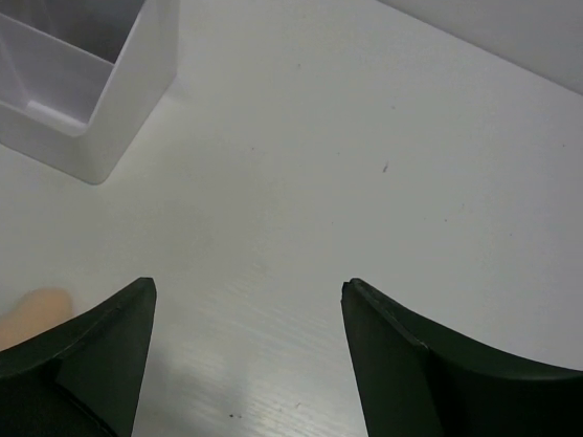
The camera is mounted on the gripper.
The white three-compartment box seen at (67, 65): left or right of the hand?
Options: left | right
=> left
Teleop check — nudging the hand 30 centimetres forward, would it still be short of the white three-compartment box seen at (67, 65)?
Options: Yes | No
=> No
